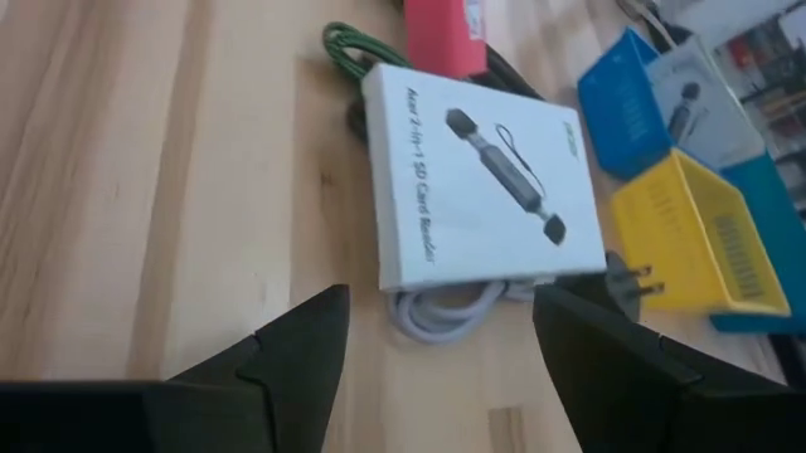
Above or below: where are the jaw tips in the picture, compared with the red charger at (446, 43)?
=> Below
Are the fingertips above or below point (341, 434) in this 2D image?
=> Above
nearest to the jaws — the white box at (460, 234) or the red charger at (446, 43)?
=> The white box
